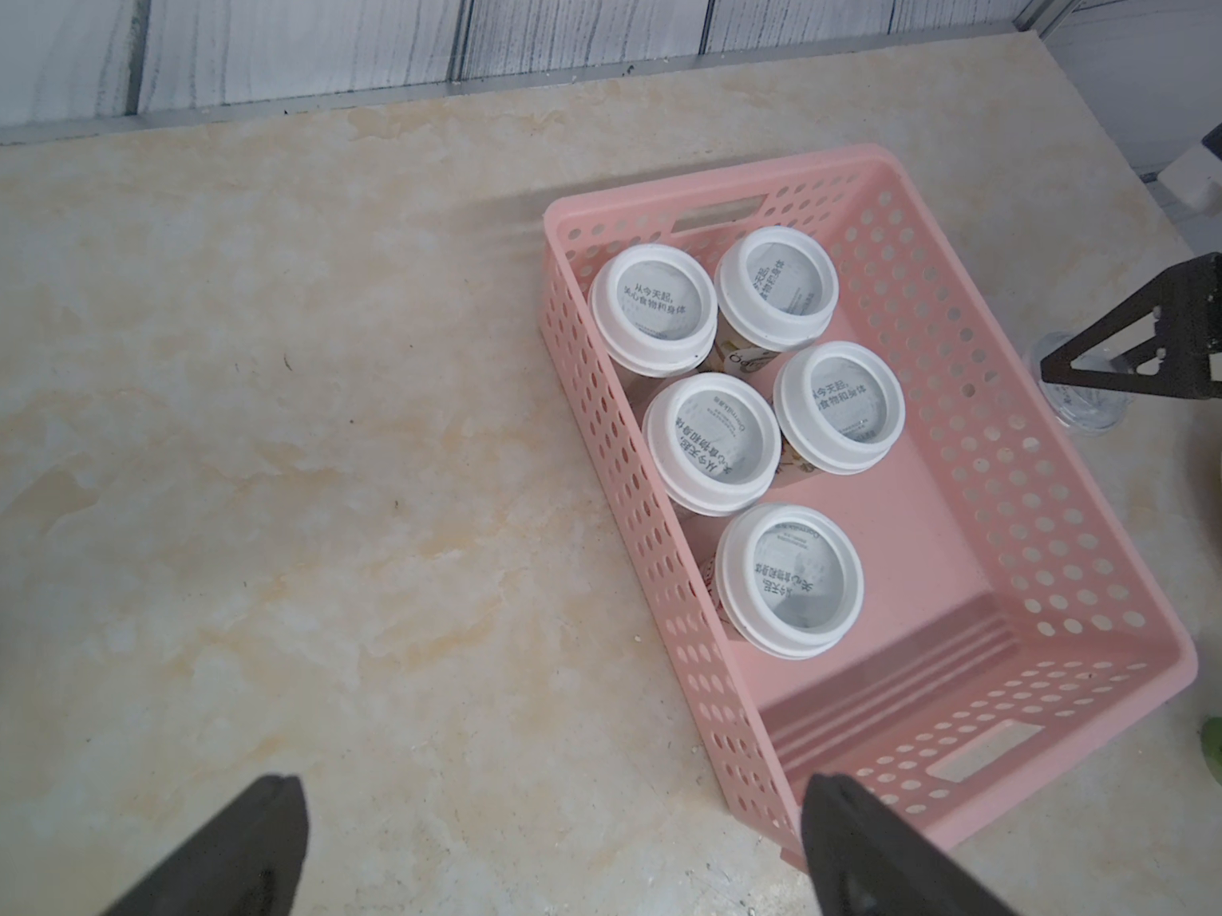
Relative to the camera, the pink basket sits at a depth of 31.3 cm.
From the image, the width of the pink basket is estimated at 25.7 cm.
